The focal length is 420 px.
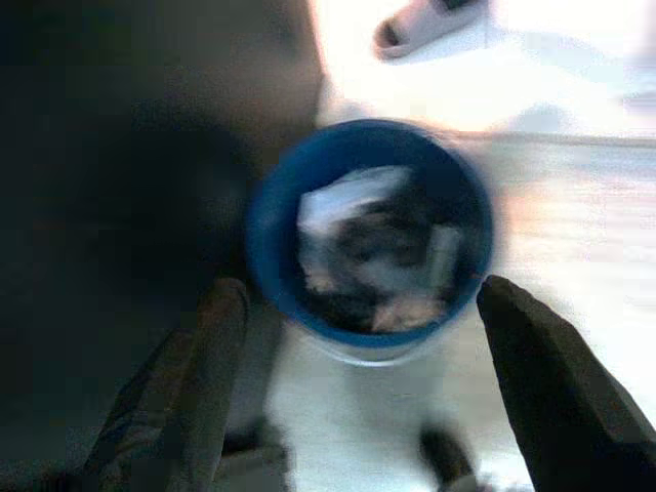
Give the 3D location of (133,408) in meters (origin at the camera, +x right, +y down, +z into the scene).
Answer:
(-0.031, 0.025, 0.064)

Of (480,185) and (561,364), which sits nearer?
(561,364)

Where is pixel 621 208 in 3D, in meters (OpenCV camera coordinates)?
(0.503, -0.064, 0.724)

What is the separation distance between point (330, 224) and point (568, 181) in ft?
1.56

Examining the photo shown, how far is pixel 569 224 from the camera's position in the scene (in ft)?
2.37

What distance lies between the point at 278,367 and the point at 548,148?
2.100 feet

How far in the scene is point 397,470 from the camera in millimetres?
610

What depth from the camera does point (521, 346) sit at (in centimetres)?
8.3

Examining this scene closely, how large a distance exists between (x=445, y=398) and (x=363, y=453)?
149mm

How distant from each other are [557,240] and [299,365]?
19.06 inches

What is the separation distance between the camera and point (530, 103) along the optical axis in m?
0.84

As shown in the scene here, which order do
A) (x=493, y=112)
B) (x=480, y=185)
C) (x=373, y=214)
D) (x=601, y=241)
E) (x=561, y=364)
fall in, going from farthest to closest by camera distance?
(x=493, y=112) > (x=601, y=241) > (x=373, y=214) > (x=480, y=185) > (x=561, y=364)

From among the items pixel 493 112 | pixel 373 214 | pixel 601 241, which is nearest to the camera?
pixel 373 214

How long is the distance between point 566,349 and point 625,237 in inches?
30.49

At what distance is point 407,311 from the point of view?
0.54 m

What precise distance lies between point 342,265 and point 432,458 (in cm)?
31.6

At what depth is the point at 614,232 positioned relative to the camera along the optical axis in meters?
0.71

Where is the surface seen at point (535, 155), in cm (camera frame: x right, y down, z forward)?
(38.4, -17.0, 78.7)

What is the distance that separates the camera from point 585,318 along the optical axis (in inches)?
25.82

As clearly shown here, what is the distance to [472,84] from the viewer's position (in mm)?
868

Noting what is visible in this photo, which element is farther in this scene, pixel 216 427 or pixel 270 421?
pixel 270 421

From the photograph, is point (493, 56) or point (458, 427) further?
point (493, 56)

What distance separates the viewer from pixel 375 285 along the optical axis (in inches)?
21.90
